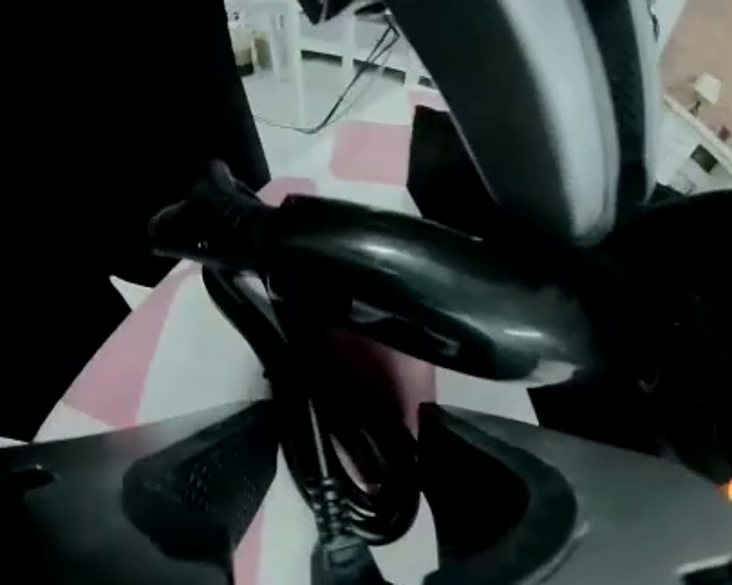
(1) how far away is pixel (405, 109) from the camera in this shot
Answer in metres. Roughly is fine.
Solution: 0.23
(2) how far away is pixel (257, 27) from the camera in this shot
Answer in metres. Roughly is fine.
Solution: 1.73
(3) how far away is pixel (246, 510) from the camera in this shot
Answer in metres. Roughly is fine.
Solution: 0.07
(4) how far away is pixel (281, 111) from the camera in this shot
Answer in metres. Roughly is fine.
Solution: 1.74
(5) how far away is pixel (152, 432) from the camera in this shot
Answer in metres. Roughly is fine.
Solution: 0.05
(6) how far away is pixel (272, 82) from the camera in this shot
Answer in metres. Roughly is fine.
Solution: 1.93
